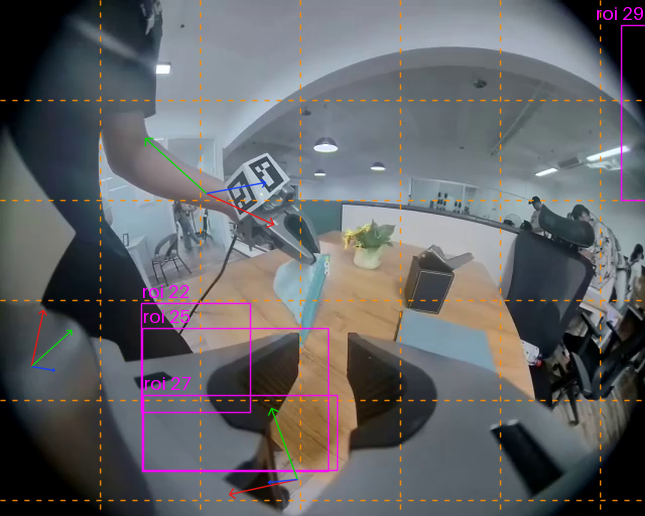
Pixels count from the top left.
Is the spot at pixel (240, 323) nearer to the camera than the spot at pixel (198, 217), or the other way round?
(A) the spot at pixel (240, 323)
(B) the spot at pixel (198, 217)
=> A
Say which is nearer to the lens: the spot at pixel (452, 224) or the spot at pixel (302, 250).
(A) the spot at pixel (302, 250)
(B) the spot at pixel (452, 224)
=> A
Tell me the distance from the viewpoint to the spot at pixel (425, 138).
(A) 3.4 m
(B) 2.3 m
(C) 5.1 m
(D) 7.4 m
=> A
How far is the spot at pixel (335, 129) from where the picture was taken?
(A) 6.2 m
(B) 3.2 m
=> B
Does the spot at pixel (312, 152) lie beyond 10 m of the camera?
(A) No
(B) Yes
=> A
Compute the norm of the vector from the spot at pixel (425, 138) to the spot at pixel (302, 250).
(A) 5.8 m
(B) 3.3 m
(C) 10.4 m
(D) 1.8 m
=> A
